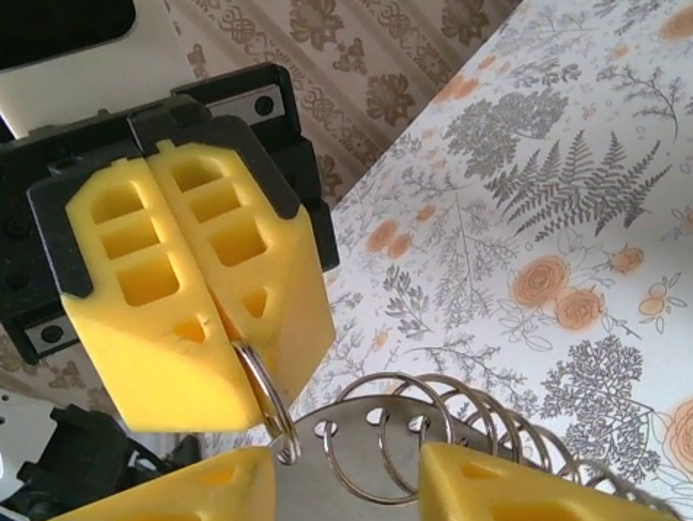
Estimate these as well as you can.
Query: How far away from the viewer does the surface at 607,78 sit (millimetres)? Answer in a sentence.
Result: Relative to the camera, the surface at 607,78 sits at a depth of 455 millimetres.
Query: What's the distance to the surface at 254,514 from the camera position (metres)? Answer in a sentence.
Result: The camera is separated from the surface at 254,514 by 0.076 metres.
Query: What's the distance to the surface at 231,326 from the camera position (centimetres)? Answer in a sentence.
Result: Relative to the camera, the surface at 231,326 sits at a depth of 10.2 centimetres.
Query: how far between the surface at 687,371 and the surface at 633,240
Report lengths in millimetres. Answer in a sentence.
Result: A straight line from the surface at 687,371 to the surface at 633,240 would be 95 millimetres long.
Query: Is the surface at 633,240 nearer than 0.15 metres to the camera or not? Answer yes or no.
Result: no
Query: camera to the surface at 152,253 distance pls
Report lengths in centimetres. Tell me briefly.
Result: The surface at 152,253 is at a depth of 11.1 centimetres.
